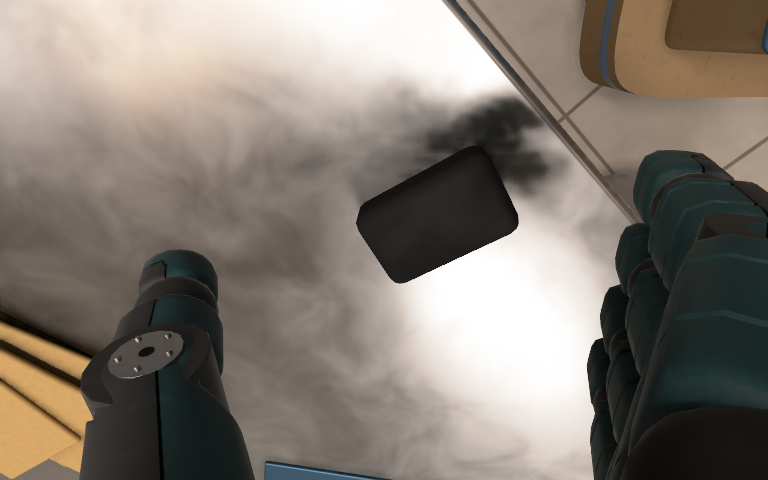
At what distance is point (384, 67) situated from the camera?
0.694 ft

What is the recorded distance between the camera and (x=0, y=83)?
0.736 ft

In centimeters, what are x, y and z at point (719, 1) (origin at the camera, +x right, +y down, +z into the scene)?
(51.5, -36.6, 63.1)

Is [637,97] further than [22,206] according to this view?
Yes

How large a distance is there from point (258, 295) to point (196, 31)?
0.16 meters

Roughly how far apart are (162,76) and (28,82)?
76 millimetres

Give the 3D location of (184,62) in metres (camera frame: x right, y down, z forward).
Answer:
(-0.104, -0.093, 0.215)

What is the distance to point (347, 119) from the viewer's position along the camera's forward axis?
22.4cm

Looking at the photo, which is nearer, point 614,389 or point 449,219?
point 614,389

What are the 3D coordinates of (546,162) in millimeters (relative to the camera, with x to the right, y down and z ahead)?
(91, -43, 229)

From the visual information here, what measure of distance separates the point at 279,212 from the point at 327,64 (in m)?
0.09

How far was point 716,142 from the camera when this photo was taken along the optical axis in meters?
1.04

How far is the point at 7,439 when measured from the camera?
1.022ft

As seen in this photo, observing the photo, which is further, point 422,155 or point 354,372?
point 354,372

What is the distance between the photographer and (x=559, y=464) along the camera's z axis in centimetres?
33.9

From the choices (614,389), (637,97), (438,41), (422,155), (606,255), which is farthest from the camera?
(637,97)

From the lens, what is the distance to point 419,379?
30.5 centimetres

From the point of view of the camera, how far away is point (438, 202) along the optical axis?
0.21 metres

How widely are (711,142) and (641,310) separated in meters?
1.22

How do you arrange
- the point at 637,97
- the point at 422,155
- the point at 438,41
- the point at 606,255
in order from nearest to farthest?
the point at 438,41 < the point at 422,155 < the point at 606,255 < the point at 637,97

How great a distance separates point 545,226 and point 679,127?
3.432 ft

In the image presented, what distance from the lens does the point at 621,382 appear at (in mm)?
130

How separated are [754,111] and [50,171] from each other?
4.477 feet
